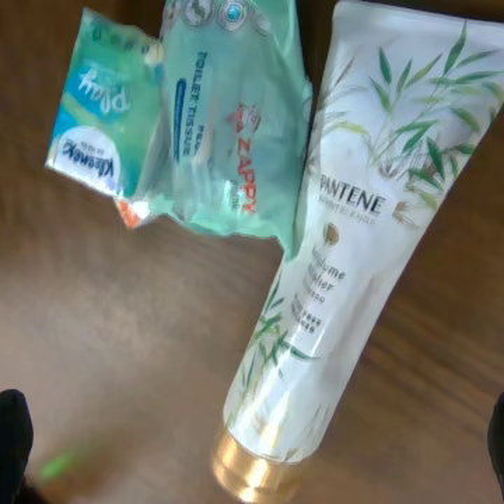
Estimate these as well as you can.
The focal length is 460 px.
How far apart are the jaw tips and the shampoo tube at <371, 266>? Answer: About 9.0 cm.
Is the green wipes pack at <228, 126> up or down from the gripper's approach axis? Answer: Up.
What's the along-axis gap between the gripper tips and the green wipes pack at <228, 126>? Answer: About 11.2 cm.
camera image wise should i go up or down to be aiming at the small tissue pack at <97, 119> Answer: Up.
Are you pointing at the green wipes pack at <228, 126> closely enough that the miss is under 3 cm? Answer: No.
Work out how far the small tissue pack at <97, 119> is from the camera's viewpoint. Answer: About 20.9 cm.
